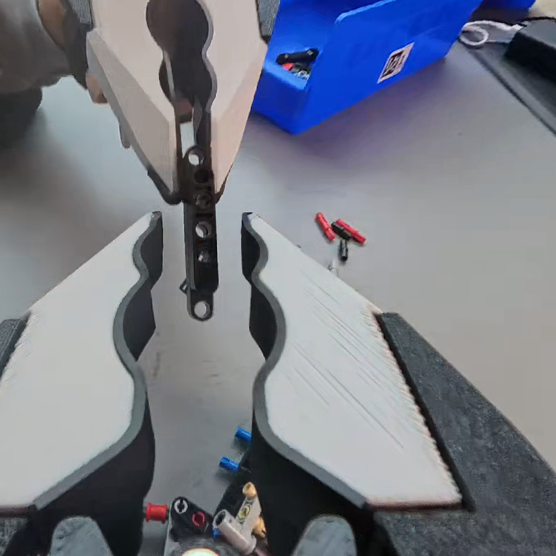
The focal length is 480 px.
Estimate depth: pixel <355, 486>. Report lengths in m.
0.068
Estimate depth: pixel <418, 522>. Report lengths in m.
0.065
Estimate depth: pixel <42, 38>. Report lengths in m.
0.253
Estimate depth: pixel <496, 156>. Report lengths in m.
0.445
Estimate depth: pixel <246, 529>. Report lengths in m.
0.179
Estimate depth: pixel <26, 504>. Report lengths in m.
0.059
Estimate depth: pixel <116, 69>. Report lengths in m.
0.153
